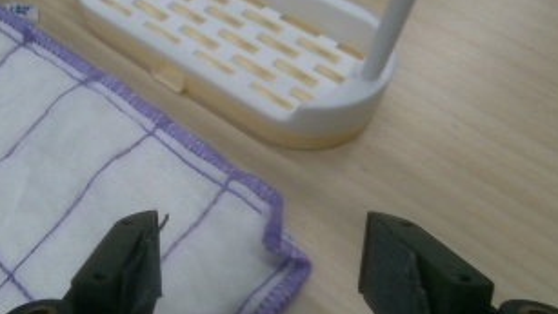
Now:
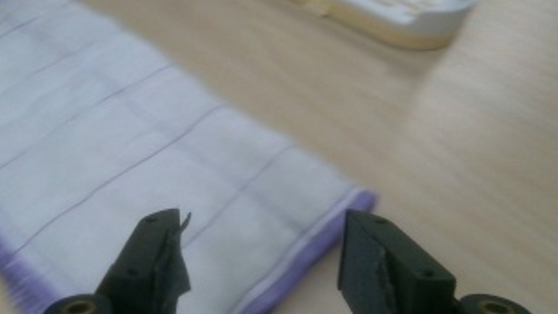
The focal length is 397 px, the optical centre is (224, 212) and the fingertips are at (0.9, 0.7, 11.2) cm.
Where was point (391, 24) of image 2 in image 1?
[266, 118]
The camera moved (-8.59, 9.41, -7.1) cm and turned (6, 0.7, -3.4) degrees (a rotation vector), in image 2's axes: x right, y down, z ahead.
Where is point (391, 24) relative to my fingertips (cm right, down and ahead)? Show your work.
In image 1: (266, 118)
Lens distortion: small
Corrected for the turn = (266, 118) rotated by (-6, -0.7, 3.4) degrees = (265, 164)
Parallax in y = 164 - 24 = 140 px
Pixels from centre = 164 - 212 = -48 px
Depth = (focal length × move down - pixels from centre × move ahead) / parallax = (397 × 9.41 - (-48) × (-7.1)) / 140 = (3735.77 - 340.8) / 140 = 3394.97 / 140 = 24.2 cm
Right of the camera = (x - centre x) × depth / focal length = (391 - 224) × 24.2 / 397 = 10.2 cm
Down from the camera = (y - centre y) × depth / focal length = (24 - 212) × 24.2 / 397 = -11.5 cm
Offset = (right, down, depth) - fingertips = (10.2, -11.5, 24.2) - (0.9, 0.7, 11.2) = (9.3, -12.2, 13.0) cm
Is that point where the fingertips would close? no
